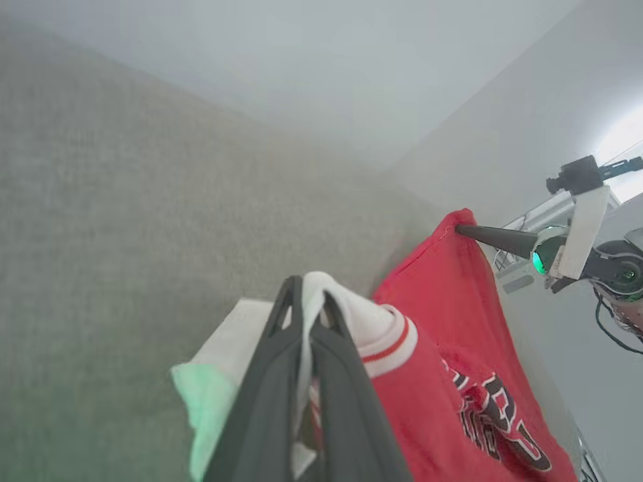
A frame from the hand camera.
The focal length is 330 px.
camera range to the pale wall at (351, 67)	486 mm.
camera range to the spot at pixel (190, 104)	256 mm.
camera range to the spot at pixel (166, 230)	175 mm.
